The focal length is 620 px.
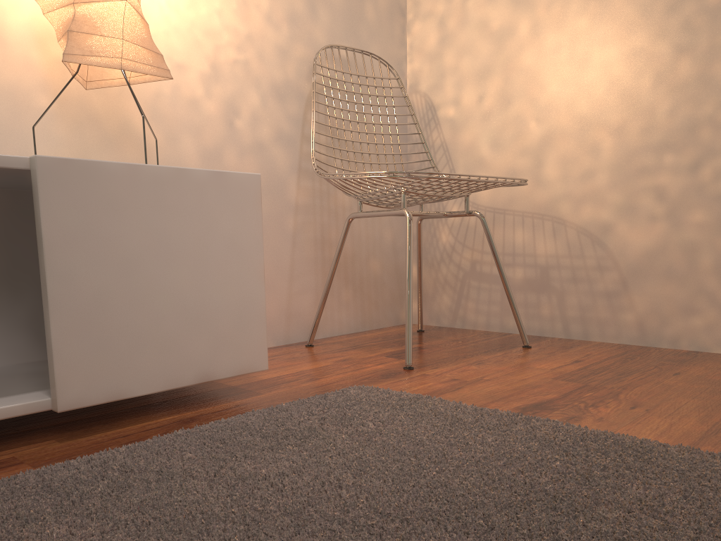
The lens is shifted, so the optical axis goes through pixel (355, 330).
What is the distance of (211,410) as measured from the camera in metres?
1.16

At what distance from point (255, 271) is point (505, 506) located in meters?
0.73

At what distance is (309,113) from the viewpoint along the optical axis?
189 centimetres

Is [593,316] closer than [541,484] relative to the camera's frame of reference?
No

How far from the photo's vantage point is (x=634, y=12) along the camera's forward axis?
1674 mm

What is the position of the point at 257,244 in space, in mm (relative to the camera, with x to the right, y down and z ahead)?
(-194, -169, 1222)

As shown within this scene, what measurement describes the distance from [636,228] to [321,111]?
0.99 m

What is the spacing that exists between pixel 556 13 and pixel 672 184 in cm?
62

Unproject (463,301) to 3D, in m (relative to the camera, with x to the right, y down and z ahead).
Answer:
(0.37, -0.10, 2.15)

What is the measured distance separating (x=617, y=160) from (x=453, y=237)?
0.59 metres

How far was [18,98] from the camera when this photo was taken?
1.30 m

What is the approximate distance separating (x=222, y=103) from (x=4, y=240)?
0.69 metres

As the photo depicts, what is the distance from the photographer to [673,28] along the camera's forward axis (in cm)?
162

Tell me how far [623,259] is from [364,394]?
1001 millimetres

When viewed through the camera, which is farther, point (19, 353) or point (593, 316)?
point (593, 316)

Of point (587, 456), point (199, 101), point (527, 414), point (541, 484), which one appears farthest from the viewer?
point (199, 101)

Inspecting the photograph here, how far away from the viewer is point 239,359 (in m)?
1.21

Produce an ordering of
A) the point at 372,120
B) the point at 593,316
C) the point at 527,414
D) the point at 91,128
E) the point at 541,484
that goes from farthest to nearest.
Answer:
1. the point at 372,120
2. the point at 593,316
3. the point at 91,128
4. the point at 527,414
5. the point at 541,484

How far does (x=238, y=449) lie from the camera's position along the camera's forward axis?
2.88 feet

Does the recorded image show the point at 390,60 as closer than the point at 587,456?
No

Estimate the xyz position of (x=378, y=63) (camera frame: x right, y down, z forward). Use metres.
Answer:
(0.08, -0.90, 2.09)

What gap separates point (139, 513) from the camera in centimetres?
67

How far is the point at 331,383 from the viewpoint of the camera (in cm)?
136
